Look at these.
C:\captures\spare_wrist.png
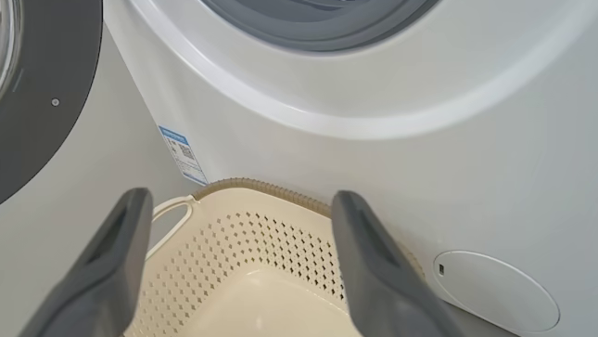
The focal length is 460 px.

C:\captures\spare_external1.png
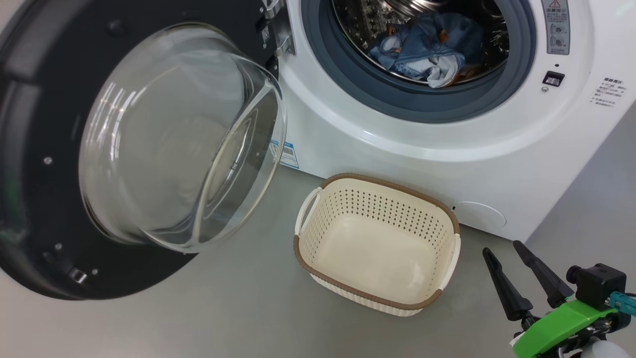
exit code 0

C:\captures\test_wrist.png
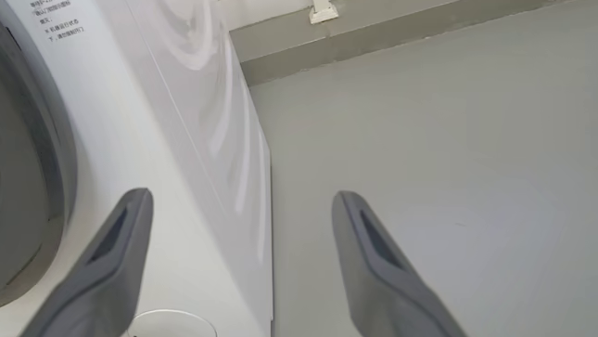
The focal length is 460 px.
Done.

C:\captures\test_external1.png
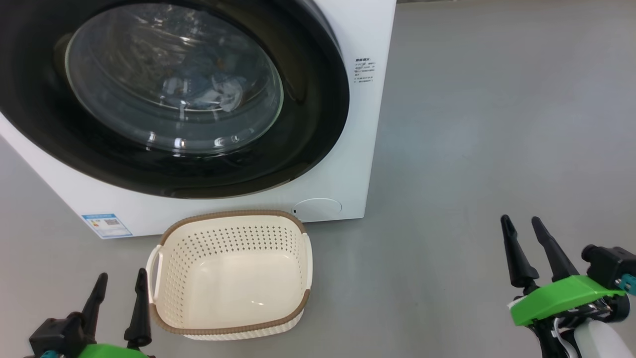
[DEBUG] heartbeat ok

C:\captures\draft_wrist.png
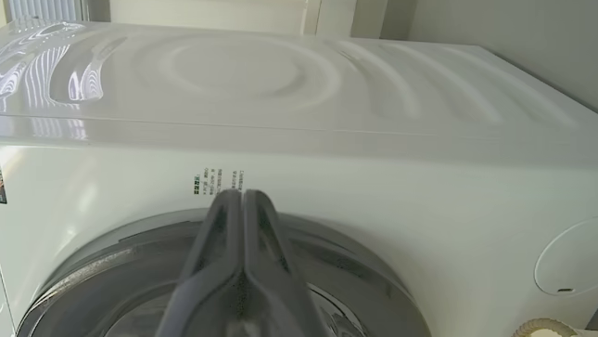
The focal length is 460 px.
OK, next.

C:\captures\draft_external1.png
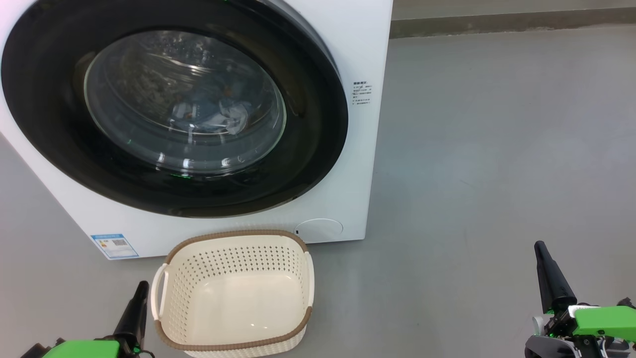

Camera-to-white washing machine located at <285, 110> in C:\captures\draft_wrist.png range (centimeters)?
45.5 centimeters

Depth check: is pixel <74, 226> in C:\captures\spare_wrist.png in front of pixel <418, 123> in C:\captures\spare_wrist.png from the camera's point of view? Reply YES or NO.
NO

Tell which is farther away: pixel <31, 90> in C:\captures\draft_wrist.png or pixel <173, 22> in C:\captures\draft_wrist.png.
pixel <173, 22> in C:\captures\draft_wrist.png

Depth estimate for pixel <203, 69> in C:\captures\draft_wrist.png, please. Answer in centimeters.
52.2 centimeters

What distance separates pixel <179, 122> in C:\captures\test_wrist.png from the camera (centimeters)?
38.9 centimeters

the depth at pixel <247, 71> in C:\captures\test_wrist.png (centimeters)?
99.9 centimeters

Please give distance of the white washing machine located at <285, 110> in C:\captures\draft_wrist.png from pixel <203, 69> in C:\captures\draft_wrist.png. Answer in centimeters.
13.2 centimeters

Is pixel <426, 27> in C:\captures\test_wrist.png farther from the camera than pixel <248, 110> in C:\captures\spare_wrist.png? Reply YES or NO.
YES

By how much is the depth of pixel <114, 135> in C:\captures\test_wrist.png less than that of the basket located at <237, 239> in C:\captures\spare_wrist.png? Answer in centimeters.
21.2 centimeters

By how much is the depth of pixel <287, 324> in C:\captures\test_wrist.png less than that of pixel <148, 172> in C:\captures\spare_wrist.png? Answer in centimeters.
17.1 centimeters

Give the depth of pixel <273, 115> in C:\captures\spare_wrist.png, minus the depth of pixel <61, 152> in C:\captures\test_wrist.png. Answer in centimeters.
11.8 centimeters

